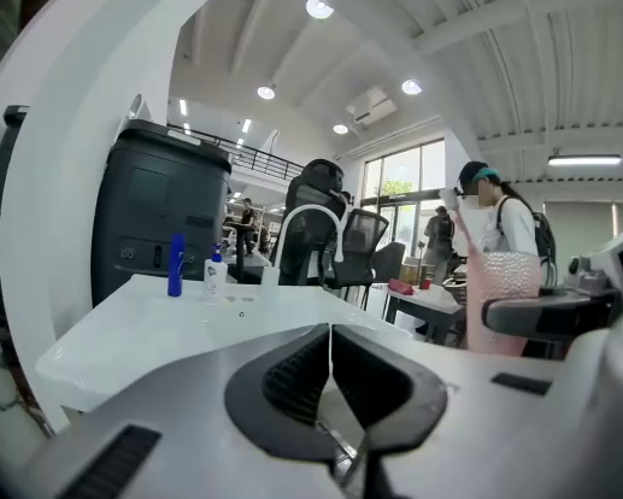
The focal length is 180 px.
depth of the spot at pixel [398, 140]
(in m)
Estimated at 4.56 m.
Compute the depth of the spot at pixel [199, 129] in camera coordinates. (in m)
That's 4.31 m.
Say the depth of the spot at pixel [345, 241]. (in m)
1.31 m or so.
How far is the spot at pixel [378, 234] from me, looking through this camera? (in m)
Maybe 1.45 m.
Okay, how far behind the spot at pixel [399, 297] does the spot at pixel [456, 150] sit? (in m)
That's about 2.36 m.
